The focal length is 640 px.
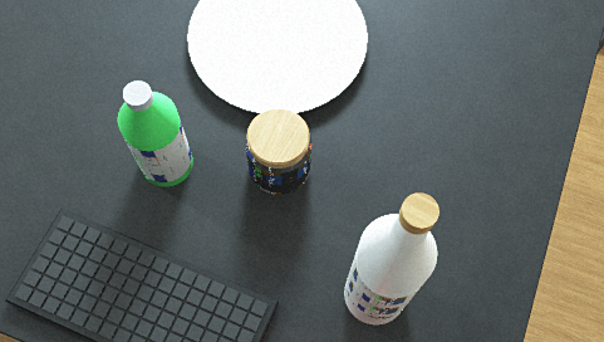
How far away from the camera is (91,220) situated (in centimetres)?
80.9

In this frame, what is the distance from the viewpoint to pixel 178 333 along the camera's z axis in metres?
0.753

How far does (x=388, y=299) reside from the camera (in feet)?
2.119

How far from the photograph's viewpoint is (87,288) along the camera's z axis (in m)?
0.773

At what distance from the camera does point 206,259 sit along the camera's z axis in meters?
0.804

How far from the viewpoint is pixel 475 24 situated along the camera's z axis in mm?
953

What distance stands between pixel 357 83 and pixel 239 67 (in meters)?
0.168

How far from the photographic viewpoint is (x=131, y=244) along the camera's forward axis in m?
0.796

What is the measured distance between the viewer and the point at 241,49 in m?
0.924

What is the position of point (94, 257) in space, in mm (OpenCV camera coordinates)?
(-254, 105, 785)

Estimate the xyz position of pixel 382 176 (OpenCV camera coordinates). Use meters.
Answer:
(0.107, 0.008, 0.853)

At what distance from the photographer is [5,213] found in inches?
32.45

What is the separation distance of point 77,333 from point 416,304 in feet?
1.338

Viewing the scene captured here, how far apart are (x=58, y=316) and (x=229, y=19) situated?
0.469 m

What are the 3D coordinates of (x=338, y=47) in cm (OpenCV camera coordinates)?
(5.2, -17.6, 92.3)
